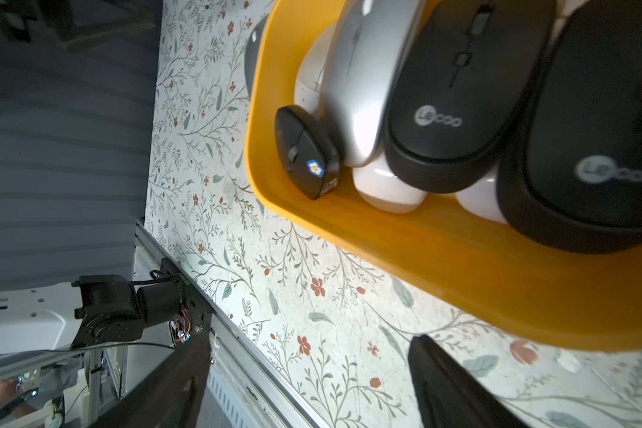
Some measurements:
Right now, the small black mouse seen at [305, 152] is 10.3cm from the gripper tips.
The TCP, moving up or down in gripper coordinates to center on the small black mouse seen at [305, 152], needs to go 5.0cm up.
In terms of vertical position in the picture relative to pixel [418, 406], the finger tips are further up.
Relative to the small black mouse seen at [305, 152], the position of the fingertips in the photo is lower.
